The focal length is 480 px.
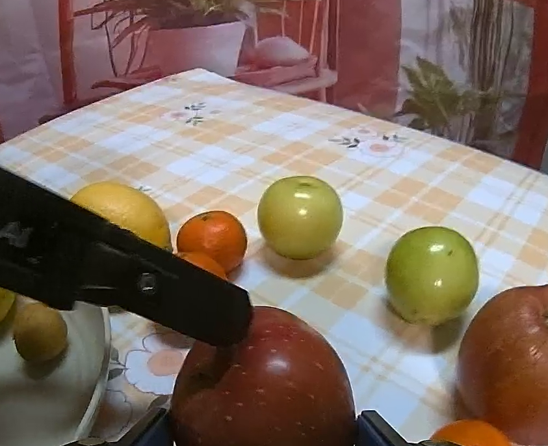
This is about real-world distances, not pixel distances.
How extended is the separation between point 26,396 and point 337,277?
0.558 feet

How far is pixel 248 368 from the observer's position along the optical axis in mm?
115

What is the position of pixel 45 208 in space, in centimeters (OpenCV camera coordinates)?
(-3.8, -0.4, 7.5)

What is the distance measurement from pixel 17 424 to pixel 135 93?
19.02 inches

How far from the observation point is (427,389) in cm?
19.3

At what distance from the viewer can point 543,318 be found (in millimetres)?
152

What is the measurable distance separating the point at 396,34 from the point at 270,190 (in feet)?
1.98

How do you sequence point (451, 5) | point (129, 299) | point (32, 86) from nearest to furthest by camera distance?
point (129, 299), point (32, 86), point (451, 5)

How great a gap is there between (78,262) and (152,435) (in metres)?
0.05

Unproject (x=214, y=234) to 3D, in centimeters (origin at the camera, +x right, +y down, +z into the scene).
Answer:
(-3.1, 0.5, 25.0)

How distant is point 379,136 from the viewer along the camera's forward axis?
0.43 meters

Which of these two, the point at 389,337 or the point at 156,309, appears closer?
the point at 156,309

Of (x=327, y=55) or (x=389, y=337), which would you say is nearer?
(x=389, y=337)

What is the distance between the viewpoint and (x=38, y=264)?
0.08 meters

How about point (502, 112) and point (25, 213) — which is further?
point (502, 112)

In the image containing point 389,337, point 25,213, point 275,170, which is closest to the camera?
point 25,213

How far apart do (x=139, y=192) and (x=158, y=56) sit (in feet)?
1.63

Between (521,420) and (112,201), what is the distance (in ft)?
0.69

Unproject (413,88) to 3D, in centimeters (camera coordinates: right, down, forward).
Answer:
(24.1, -24.2, 80.7)

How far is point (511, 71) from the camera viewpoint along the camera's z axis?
0.82 metres

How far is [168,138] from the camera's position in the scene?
0.44 m

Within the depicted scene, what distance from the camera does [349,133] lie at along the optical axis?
17.32 inches

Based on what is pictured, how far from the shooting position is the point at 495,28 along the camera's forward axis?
2.529 ft
